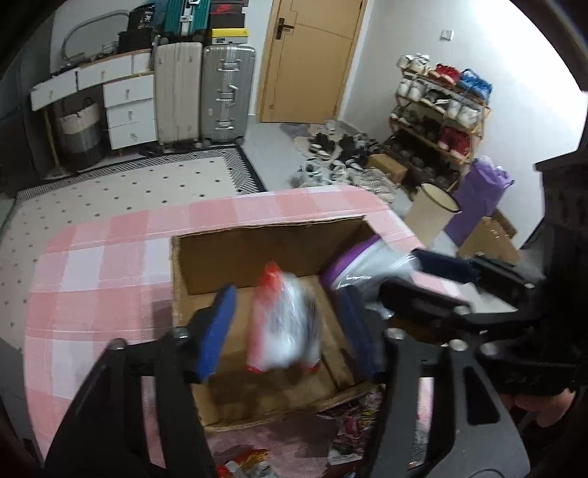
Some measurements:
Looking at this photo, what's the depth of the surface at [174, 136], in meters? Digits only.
1.803
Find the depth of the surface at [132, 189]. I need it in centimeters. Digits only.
143.2
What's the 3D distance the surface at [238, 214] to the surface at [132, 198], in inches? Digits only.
56.8
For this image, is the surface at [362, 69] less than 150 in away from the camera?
Yes
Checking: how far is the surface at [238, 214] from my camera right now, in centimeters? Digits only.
42.9
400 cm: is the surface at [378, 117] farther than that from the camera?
No
